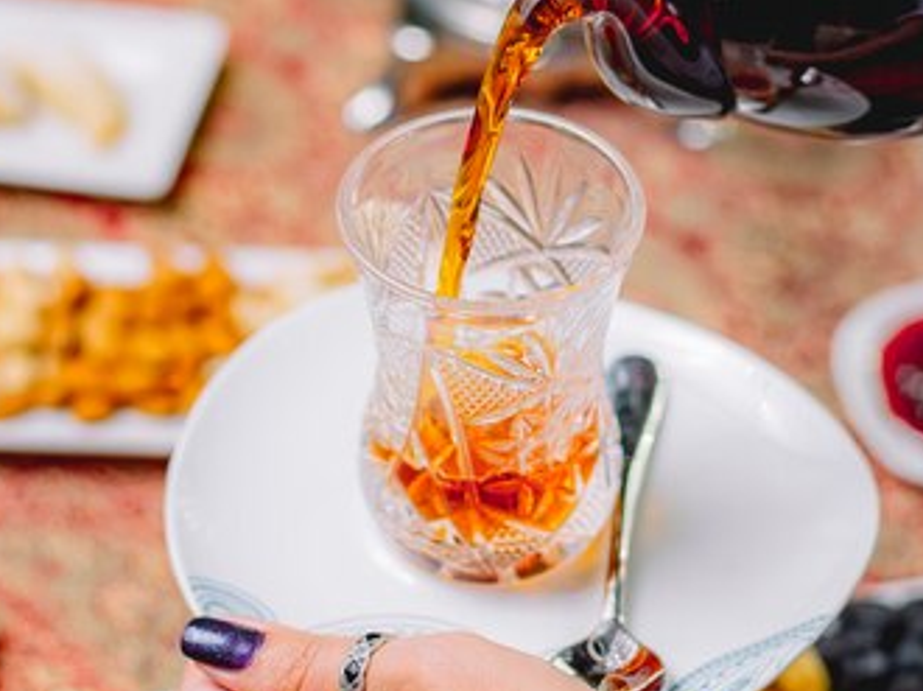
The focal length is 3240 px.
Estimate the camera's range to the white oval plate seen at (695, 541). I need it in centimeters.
Estimated at 74.4 cm.
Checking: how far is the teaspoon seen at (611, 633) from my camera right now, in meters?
0.710 m from the camera.
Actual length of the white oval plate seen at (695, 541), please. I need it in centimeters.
16.2 cm.
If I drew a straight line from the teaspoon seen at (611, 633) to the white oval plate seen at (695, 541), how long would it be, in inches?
Roughly 1.7 in.
